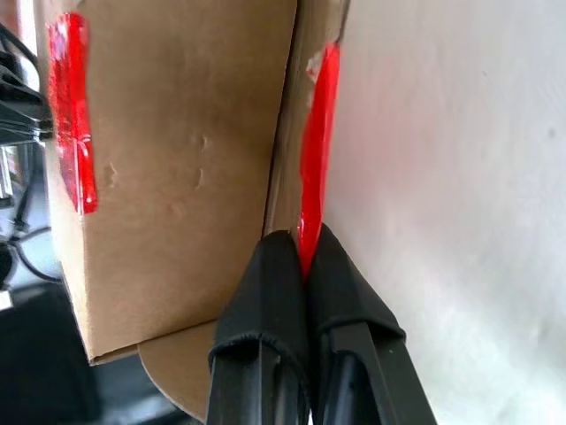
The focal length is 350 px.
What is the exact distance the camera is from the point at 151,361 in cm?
11.4

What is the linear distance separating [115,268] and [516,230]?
10.2cm

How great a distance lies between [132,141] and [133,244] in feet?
0.10

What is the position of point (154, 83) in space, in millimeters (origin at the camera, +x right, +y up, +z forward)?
(-28, 30, 82)

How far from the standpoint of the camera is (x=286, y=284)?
0.07 meters

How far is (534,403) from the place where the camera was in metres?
0.07

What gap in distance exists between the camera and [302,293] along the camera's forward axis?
67 mm

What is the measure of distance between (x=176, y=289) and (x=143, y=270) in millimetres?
14

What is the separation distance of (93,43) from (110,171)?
0.094 ft

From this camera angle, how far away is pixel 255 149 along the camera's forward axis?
0.353ft

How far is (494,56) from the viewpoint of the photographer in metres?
0.07

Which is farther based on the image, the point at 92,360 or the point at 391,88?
the point at 92,360

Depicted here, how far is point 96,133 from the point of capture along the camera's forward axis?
0.260ft

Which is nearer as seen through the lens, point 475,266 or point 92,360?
point 475,266

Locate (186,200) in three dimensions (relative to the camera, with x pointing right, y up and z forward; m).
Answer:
(-0.026, 0.003, 0.101)

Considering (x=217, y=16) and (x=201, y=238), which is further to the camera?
(x=201, y=238)

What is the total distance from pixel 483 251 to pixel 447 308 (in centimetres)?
1.8

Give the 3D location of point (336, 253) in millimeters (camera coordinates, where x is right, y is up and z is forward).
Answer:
(13, -9, 76)

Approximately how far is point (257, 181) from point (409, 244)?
1.99 inches

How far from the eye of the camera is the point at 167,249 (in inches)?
4.20

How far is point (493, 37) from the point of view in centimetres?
6.9
